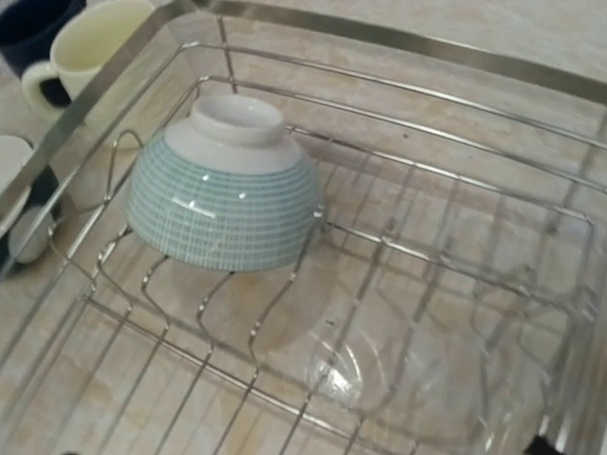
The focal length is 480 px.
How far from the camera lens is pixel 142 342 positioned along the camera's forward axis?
0.981ft

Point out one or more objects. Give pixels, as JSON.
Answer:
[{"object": "clear glass", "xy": [418, 365]}]

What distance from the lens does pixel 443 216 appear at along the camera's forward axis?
0.312m

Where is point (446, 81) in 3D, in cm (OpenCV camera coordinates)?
(11.8, -11.8, 37.0)

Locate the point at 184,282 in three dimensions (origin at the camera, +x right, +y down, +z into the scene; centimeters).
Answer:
(-7.6, 3.6, 31.6)

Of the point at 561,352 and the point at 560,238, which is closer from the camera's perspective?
the point at 561,352

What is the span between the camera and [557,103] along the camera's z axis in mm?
344

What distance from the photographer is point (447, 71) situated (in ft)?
1.230

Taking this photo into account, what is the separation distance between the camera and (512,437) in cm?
24.0

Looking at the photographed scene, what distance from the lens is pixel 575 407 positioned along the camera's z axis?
24.1cm

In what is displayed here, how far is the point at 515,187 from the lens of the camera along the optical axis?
0.314m

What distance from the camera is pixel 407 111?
360mm

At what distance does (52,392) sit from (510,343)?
0.951 feet

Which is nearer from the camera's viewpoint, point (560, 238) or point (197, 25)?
point (560, 238)

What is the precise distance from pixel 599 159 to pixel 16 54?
1.530 feet

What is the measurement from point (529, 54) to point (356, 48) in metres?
0.149

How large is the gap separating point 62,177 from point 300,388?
265 millimetres

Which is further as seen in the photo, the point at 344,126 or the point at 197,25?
the point at 197,25
